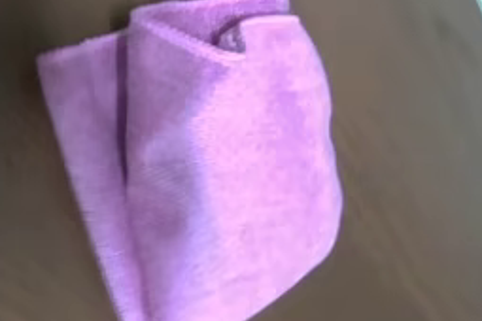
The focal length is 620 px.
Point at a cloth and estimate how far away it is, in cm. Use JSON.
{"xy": [189, 97], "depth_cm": 23.8}
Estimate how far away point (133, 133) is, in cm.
23.4
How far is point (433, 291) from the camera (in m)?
0.506
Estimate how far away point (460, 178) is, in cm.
56.2
